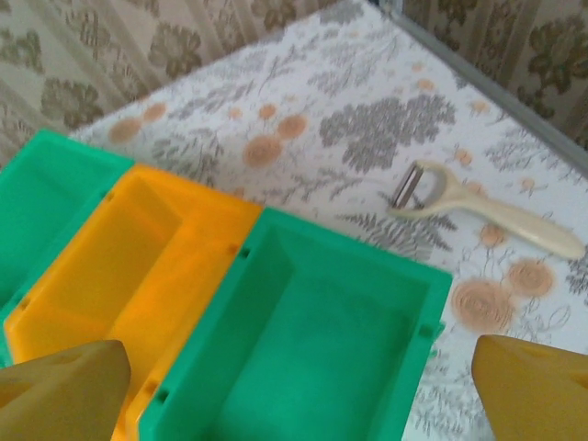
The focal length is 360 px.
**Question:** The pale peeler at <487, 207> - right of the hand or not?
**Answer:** Yep

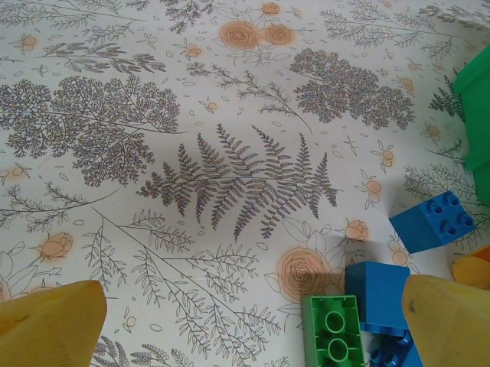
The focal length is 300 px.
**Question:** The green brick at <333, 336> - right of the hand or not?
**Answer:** Yep

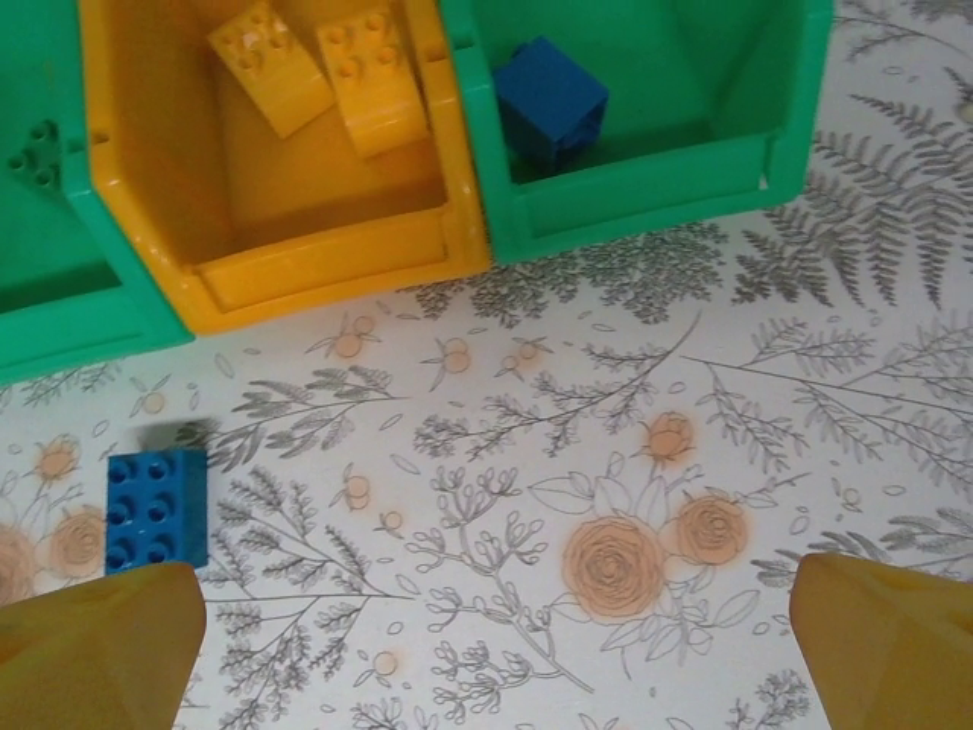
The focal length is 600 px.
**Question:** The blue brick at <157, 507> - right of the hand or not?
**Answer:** Nope

